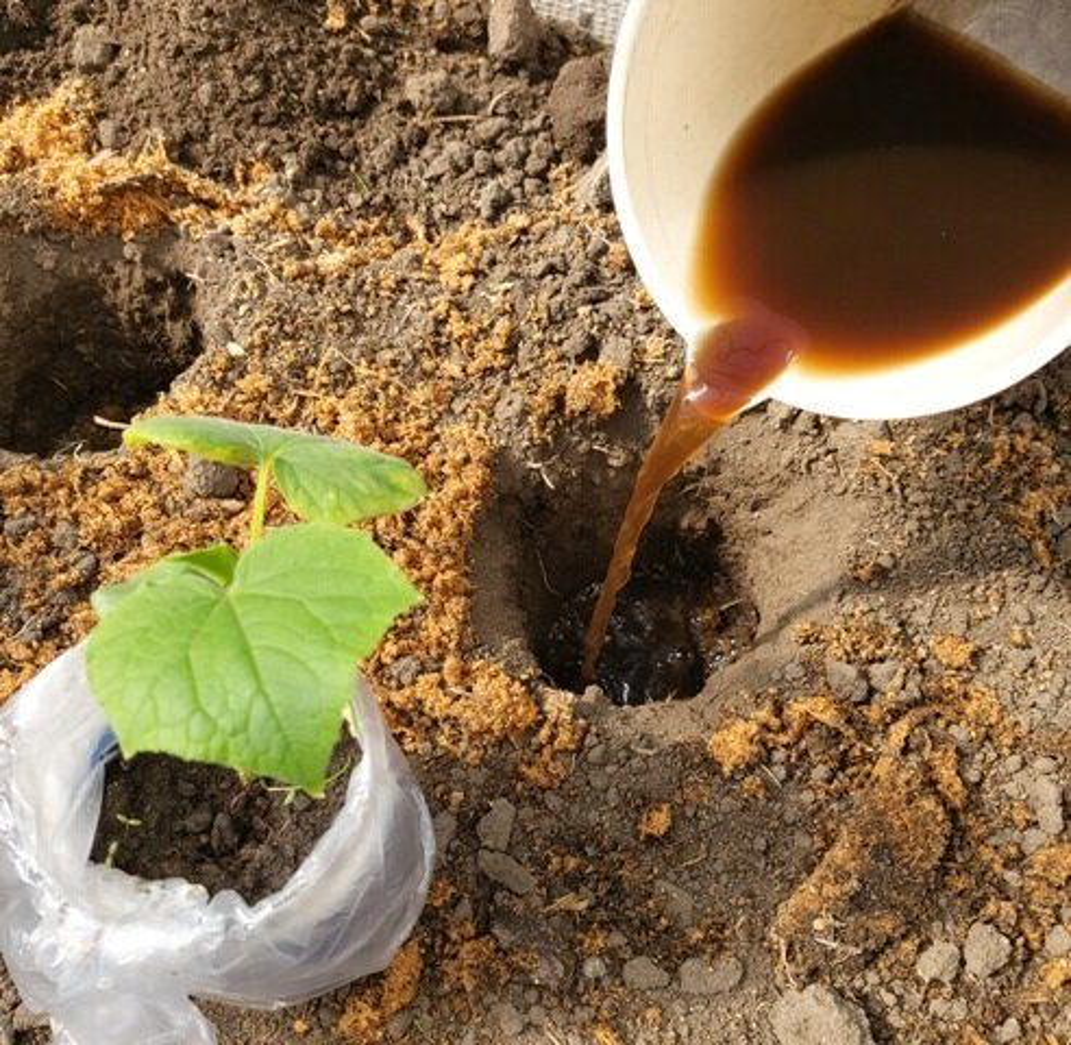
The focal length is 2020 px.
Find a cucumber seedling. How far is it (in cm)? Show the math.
Position in the image: (253, 608)
Edges: (179, 756), (345, 443)
Size in pixels = √((345 − 179)² + (756 − 443)²) = 354 px
Real size ≈ 9.5 cm
Distance = focal length × real size / size in pixels = 2020 × 9.5 / 354 = 54.2 cm
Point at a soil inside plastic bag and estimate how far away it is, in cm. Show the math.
Position in the image: (212, 824)
Edges: (99, 824), (334, 817)
Size in pixels = √((334 − 99)² + (824 − 817)²) = 235 px
Real size ≈ 7.8 cm
Distance = focal length × real size / size in pixels = 2020 × 7.8 / 235 = 67.0 cm
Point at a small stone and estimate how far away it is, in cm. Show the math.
Position in the image: (580, 107)
Edges: (575, 157), (584, 57)
Size in pixels = √((584 − 575)² + (157 − 57)²) = 100 px
Real size ≈ 4.0 cm
Distance = focal length × real size / size in pixels = 2020 × 4.0 / 100 = 80.8 cm
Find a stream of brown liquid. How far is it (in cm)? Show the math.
Position in the image: (686, 432)
Edges: (582, 675), (765, 314)
Size in pixels = √((765 − 582)² + (675 − 314)²) = 405 px
Real size ≈ 13.8 cm
Distance = focal length × real size / size in pixels = 2020 × 13.8 / 405 = 68.8 cm
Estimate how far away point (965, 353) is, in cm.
68.6
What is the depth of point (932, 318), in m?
0.700
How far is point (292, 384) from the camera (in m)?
0.751
